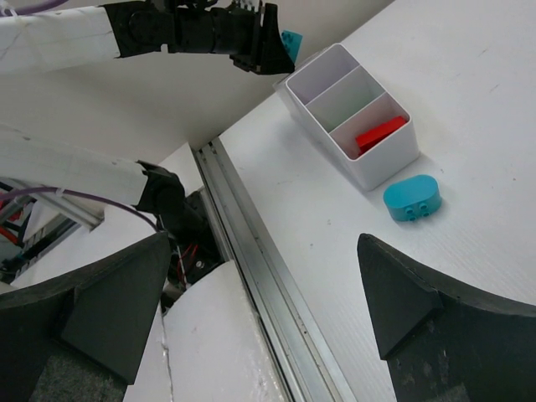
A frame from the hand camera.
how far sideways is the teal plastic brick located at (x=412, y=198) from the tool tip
6.4 in to the right, roughly.
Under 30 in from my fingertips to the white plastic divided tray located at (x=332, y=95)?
Yes.
